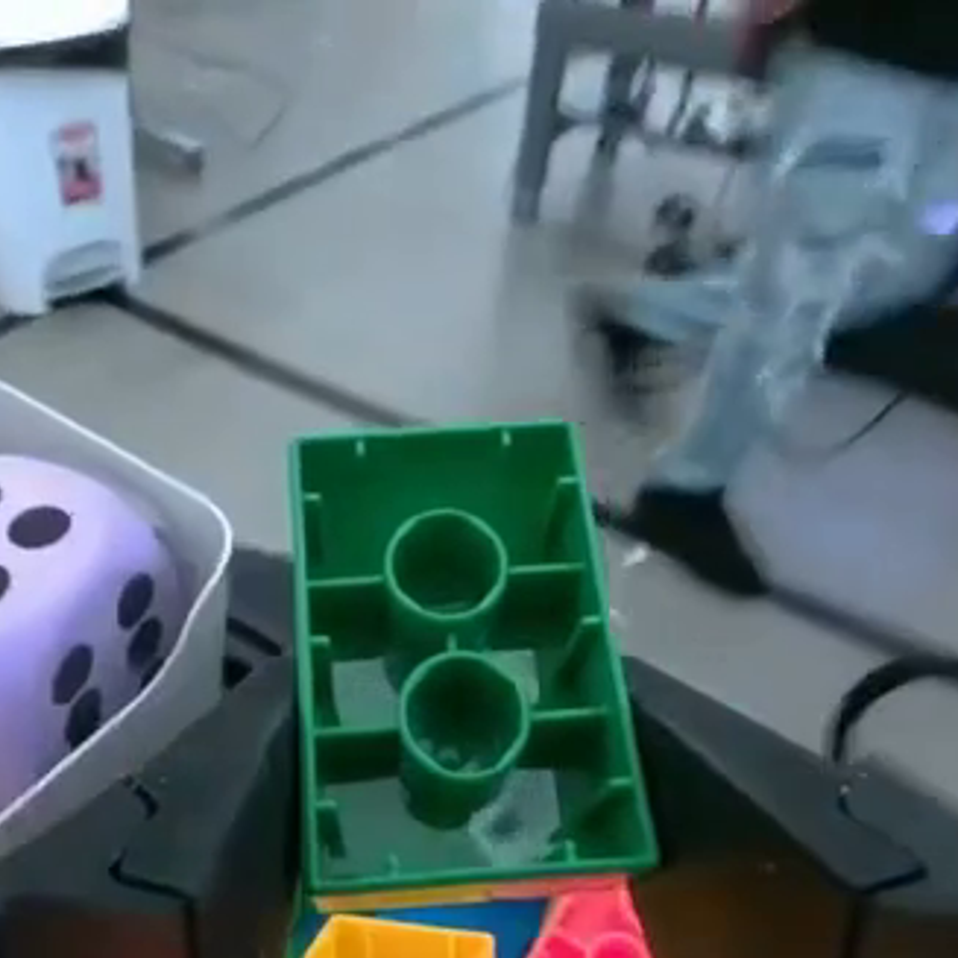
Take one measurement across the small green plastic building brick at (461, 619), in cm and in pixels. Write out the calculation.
Real span: about 5.0 cm
Edge pixels: (447, 429), (483, 896)
Span in pixels = sqrt((483 - 447)^2 + (896 - 429)^2) = 468 px
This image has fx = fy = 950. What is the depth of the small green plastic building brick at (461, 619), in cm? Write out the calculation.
Depth = focal length * real span / span in pixels = 950 * 5.0 / 468 = 10.1 cm
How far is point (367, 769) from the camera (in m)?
0.098
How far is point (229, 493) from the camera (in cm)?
170.0
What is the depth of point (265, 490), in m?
1.711
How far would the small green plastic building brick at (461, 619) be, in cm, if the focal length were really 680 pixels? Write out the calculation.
Depth = focal length * real span / span in pixels = 680 * 5.0 / 468 = 7.3 cm
